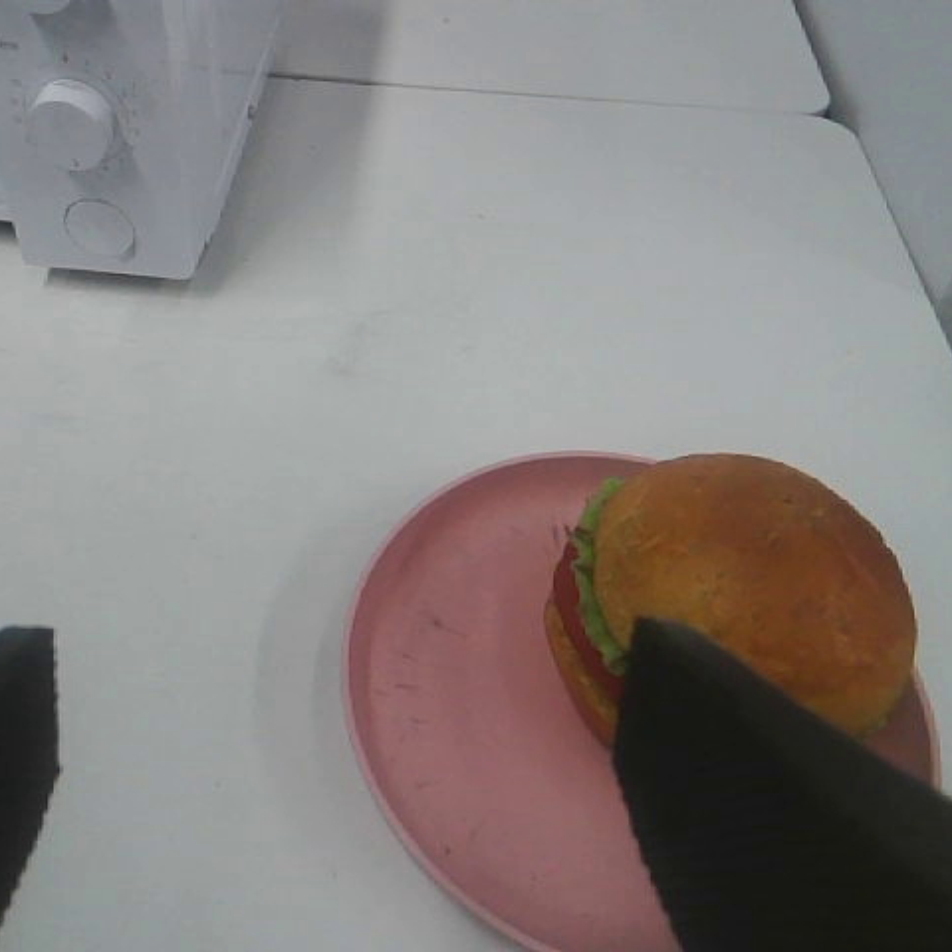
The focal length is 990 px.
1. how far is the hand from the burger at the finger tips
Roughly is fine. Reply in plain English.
About 0.22 meters straight-line.
